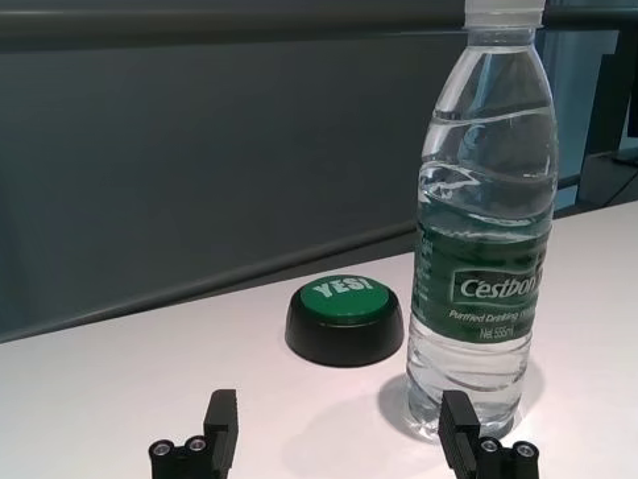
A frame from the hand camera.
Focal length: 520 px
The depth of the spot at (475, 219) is 23 cm.
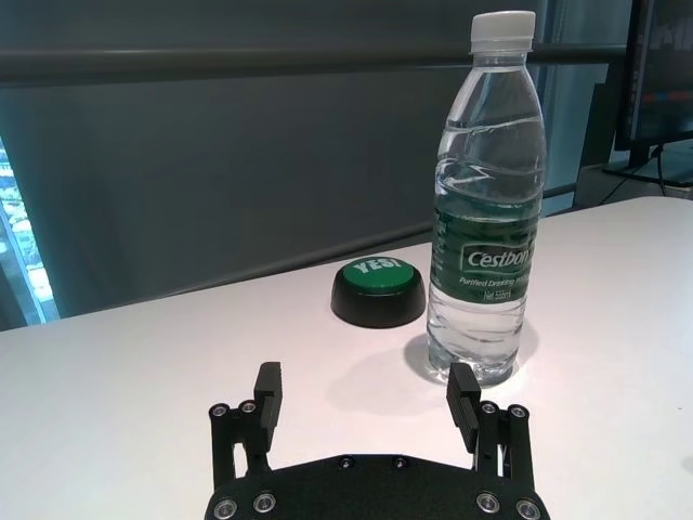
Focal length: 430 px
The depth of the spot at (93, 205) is 74 cm.
